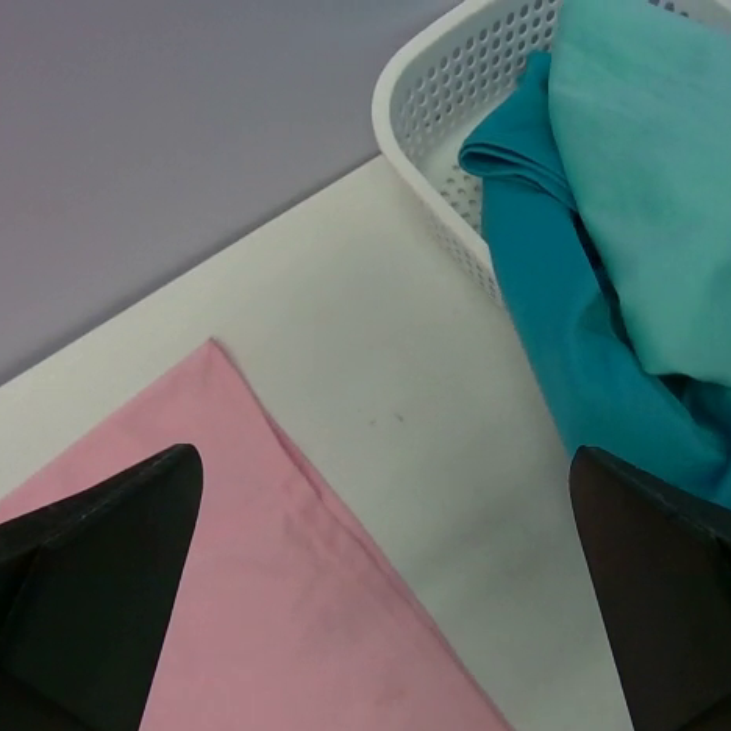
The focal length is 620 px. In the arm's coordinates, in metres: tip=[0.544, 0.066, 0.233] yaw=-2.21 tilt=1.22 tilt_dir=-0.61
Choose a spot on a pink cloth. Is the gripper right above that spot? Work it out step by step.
Pink cloth: at (300, 644)
Going straight down, the gripper lands at: (411, 535)
Offset right in the image: about -0.063 m
Offset up in the image: about -0.059 m
Image right, in the arm's axes = (cos(yaw), sin(yaw)) = (cos(-2.21), sin(-2.21)) = (-0.597, -0.803)
Image up, in the arm's axes = (-sin(yaw), cos(yaw)) = (0.803, -0.597)
Move = offset right * image right + offset up * image up = -0.063 * (-0.597, -0.803) + (-0.059) * (0.803, -0.597) = (-0.010, 0.086) m
Goal = tip + move = (0.544, 0.066) + (-0.010, 0.086) = (0.534, 0.152) m
Length of the move = sqrt((-0.010)^2 + 0.086^2) = 0.087 m
Lined up (within 0.02 m)? 0.087 >= 0.02, so no
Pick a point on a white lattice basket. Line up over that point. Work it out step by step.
White lattice basket: at (456, 71)
Going straight down, the gripper lands at: (411, 535)
Offset right in the image: about 0.035 m
Offset up in the image: about 0.288 m
Image right, in the arm's axes = (cos(yaw), sin(yaw)) = (cos(-2.21), sin(-2.21)) = (-0.597, -0.803)
Image up, in the arm's axes = (-sin(yaw), cos(yaw)) = (0.803, -0.597)
Move = offset right * image right + offset up * image up = 0.035 * (-0.597, -0.803) + 0.288 * (0.803, -0.597) = (0.210, -0.200) m
Goal = tip + move = (0.544, 0.066) + (0.210, -0.200) = (0.754, -0.134) m
Length of the move = sqrt(0.210^2 + (-0.200)^2) = 0.290 m
Lined up to begin with (within 0.02 m)? 0.290 >= 0.02, so no
